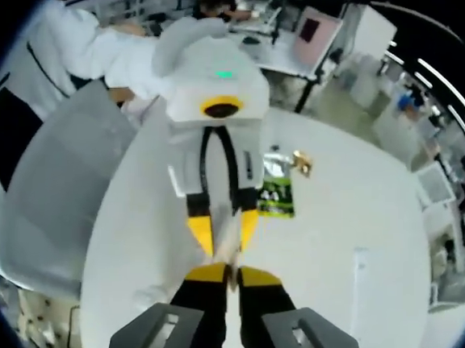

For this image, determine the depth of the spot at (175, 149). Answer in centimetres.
14.7 centimeters

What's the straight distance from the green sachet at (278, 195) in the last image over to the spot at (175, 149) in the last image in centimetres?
25.7 centimeters

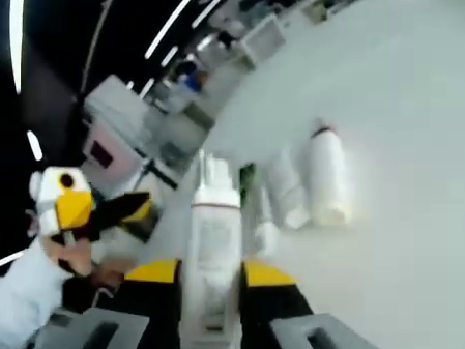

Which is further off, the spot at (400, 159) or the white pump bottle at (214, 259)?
the spot at (400, 159)

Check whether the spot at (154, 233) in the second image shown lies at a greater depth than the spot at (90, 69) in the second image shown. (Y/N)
N

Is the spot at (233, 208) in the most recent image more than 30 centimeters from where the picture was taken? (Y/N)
N

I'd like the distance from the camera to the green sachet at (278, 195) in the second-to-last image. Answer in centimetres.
34.7 centimeters

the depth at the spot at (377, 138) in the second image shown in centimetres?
24.0 centimeters

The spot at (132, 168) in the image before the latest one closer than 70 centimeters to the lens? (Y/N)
Y

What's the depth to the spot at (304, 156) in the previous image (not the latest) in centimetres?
42.8 centimeters

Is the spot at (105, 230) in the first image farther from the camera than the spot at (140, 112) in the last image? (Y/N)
N

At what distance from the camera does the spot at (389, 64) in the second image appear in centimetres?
28.6 centimeters

